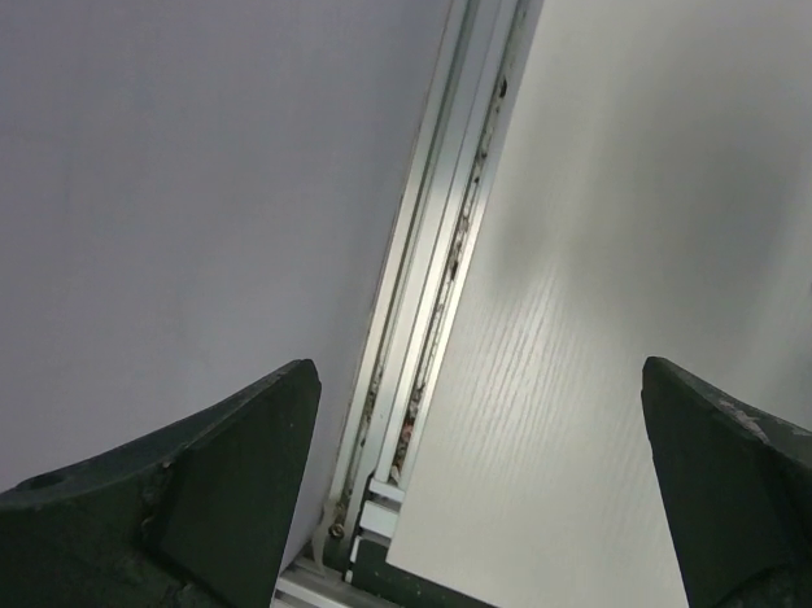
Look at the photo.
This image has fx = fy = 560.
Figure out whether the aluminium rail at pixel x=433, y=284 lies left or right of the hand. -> left
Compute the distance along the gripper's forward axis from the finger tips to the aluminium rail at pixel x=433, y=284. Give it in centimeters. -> 15.9 centimeters
